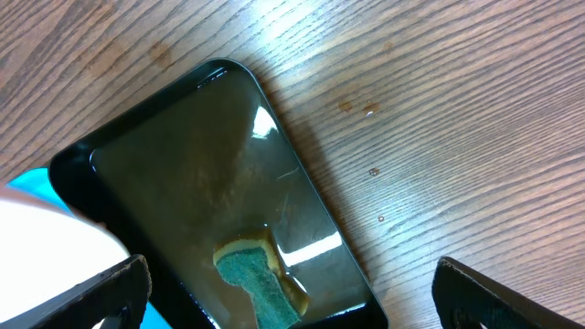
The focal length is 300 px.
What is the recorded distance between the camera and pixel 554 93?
0.710 feet

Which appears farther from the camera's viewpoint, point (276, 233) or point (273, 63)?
point (276, 233)

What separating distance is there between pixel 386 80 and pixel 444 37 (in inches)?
1.92

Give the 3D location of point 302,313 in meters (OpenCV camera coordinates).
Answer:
(0.012, 0.142, 0.279)

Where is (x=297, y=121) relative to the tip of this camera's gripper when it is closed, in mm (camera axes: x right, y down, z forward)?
(6, -69, 145)

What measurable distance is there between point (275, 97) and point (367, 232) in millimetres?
146

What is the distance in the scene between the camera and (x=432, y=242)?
0.268 metres

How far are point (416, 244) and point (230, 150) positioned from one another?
187mm

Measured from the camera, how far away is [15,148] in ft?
0.882

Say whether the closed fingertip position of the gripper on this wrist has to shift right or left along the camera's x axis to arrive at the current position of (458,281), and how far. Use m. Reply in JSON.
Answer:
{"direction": "right", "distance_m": 0.047}

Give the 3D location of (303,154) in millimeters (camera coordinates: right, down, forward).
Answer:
(12, -7, 249)

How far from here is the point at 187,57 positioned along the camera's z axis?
22.9 centimetres

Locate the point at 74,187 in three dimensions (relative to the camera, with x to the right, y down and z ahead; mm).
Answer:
(-182, 21, 249)

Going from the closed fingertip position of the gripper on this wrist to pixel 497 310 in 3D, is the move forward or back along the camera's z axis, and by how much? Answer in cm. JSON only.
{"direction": "back", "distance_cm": 2.8}

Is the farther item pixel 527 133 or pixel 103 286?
pixel 527 133

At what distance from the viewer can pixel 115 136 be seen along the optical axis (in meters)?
0.251

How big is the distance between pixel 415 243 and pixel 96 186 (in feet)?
0.963

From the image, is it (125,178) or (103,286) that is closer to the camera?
(103,286)

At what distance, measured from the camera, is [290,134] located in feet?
0.800

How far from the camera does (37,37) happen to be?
0.762ft

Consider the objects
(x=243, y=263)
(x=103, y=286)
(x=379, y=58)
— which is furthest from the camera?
(x=243, y=263)

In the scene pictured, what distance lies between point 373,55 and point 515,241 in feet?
0.685

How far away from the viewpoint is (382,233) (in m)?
0.269

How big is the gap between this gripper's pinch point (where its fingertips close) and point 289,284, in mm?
202

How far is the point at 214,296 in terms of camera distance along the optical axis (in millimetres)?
308

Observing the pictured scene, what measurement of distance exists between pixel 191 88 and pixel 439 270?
0.208 meters

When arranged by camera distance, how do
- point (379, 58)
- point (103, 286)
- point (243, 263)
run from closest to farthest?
1. point (103, 286)
2. point (379, 58)
3. point (243, 263)
